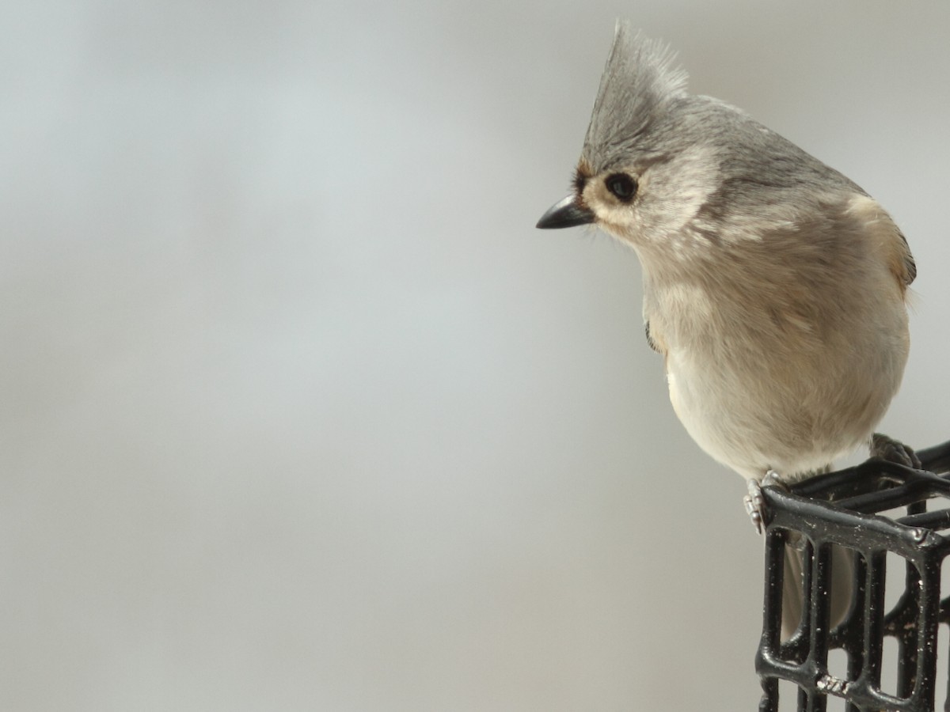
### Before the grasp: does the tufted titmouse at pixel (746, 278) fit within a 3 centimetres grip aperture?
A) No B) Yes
A

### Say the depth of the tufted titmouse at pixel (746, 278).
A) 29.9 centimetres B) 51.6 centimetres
A

